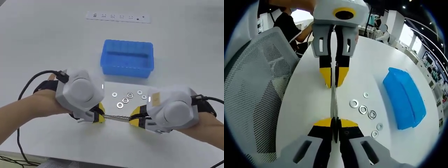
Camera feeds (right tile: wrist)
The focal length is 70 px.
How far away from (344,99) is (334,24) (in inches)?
5.68

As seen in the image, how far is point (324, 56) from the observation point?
0.397 ft

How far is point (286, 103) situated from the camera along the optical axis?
0.425ft

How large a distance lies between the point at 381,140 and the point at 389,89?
0.438 ft

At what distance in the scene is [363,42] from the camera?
0.427 metres

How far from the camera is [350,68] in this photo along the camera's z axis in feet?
0.717

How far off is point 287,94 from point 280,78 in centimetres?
7.2

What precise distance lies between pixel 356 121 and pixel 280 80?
22.1cm

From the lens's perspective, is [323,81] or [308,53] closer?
[323,81]

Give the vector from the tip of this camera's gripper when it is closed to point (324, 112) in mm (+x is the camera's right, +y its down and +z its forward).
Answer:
(-25, -12, 5)

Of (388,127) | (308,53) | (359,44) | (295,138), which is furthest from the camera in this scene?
(359,44)

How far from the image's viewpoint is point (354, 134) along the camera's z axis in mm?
64

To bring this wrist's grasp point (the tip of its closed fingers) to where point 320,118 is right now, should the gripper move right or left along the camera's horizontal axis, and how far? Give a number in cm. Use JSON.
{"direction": "left", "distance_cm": 3.3}

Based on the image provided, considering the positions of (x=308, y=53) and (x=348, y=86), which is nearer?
(x=348, y=86)

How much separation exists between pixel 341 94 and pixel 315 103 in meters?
0.058

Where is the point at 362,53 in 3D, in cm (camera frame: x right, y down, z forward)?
(11.9, -15.1, 30.2)

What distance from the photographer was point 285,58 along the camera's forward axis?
0.186 metres

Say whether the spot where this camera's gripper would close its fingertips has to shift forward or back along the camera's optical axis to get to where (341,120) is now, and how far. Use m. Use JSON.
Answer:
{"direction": "back", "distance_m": 0.021}

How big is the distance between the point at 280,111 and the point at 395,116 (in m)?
0.266

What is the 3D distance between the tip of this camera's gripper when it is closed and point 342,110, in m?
0.020

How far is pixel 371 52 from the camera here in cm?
32.6

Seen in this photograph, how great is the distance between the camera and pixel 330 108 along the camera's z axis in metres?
0.137

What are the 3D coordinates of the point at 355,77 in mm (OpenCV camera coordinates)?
(51, -24, 196)

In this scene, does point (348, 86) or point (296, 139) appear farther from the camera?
point (348, 86)

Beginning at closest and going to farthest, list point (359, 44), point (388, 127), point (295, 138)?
point (295, 138), point (388, 127), point (359, 44)

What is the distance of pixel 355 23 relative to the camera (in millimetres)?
83

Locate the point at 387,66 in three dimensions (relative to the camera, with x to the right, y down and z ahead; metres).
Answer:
(0.225, -0.089, 0.266)
